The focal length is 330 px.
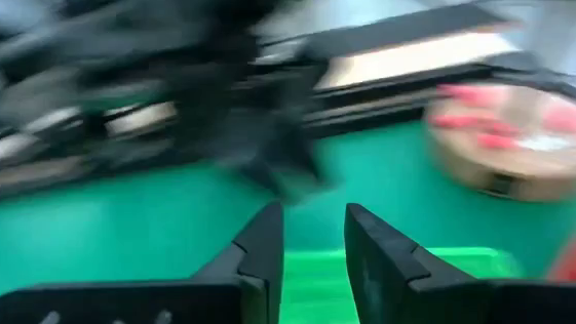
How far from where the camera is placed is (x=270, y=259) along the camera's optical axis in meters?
0.070

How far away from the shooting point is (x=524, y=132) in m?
0.285

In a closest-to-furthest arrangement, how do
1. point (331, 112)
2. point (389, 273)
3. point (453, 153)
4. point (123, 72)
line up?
1. point (389, 273)
2. point (123, 72)
3. point (453, 153)
4. point (331, 112)

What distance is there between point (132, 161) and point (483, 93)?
0.367m

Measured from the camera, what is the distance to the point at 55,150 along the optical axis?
38.8cm

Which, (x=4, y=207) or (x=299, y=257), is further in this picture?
(x=4, y=207)

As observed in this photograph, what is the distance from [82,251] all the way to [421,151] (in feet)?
1.094

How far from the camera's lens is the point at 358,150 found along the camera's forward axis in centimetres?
34.6

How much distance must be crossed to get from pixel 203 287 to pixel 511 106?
13.98 inches

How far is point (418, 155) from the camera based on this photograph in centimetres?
33.0

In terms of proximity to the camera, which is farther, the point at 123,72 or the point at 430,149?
the point at 430,149

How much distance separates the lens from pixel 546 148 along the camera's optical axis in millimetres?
272

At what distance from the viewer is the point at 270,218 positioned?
0.089 metres

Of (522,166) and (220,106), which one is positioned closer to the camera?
(220,106)

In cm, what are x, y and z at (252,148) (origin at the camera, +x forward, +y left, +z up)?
(20.5, 2.2, 0.9)

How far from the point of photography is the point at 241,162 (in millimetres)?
210

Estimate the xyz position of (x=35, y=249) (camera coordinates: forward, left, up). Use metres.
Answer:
(0.307, 0.237, -0.082)

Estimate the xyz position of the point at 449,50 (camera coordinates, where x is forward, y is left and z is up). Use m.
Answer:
(0.442, -0.213, 0.147)

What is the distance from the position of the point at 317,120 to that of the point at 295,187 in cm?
18.1

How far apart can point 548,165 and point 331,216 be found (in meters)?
0.174

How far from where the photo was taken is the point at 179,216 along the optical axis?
314 millimetres

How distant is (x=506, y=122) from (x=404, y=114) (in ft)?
0.323

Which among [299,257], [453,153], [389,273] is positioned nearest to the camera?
[389,273]
